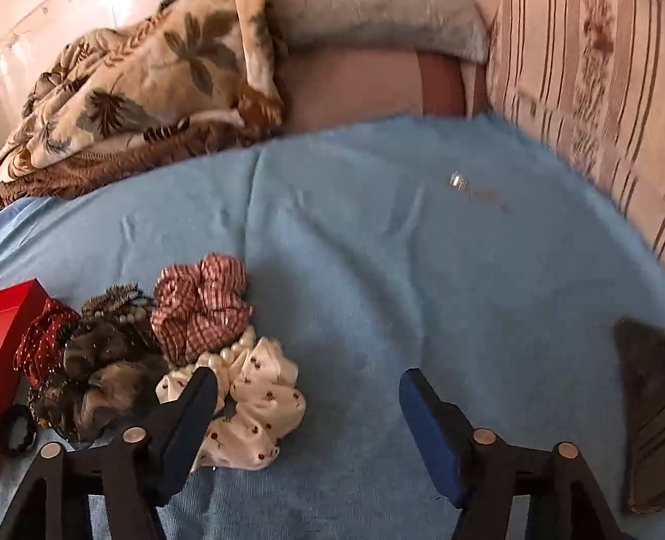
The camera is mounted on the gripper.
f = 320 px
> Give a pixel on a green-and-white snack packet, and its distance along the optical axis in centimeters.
There isn't a green-and-white snack packet in this view.
